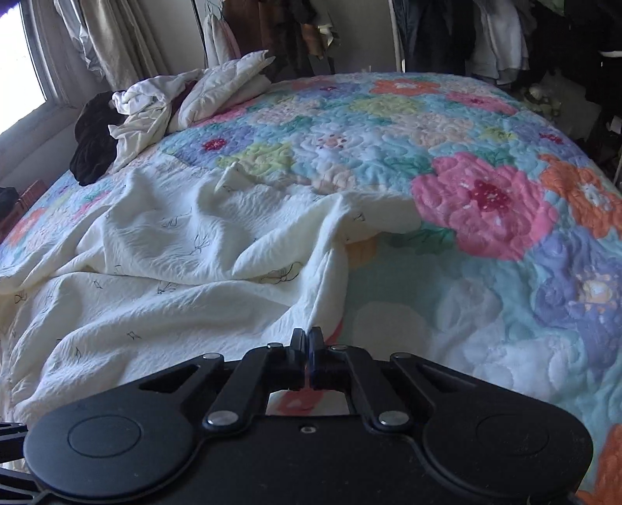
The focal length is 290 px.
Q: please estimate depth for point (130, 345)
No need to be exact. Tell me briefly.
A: Depth: 194 millimeters.
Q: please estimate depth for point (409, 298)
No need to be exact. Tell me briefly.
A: Depth: 196 millimeters.
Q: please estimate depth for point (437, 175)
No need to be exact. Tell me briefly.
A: Depth: 281 millimeters.
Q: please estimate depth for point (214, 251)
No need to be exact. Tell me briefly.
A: Depth: 224 millimeters.
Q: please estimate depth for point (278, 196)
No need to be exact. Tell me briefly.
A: Depth: 293 millimeters.
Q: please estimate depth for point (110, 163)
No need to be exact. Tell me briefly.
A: Depth: 565 millimeters.
